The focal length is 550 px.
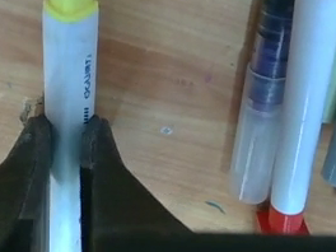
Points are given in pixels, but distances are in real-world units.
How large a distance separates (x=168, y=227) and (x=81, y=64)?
60 millimetres

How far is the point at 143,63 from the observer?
0.462 feet

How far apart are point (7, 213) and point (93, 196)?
1.5 centimetres

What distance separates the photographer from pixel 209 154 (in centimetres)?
16.0

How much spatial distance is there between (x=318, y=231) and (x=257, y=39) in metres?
0.080

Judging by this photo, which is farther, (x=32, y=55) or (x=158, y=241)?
(x=32, y=55)

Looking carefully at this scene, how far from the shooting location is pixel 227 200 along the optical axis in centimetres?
17.1

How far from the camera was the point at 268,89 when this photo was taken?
5.38 inches

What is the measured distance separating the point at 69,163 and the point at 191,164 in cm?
5.7

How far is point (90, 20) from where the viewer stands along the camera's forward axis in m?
0.123

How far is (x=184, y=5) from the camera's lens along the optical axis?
0.435ft

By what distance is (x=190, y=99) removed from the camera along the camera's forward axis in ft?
0.488

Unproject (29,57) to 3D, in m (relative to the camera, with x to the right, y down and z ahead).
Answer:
(-0.036, -0.017, 0.137)

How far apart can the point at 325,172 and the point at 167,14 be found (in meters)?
0.056

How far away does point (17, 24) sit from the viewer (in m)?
0.131

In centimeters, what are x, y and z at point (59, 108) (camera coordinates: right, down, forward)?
(-2.7, -0.4, 13.4)

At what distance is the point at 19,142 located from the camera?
0.118 meters

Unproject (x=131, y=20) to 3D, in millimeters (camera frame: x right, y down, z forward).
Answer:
(-9, -26, 134)

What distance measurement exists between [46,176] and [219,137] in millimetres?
69
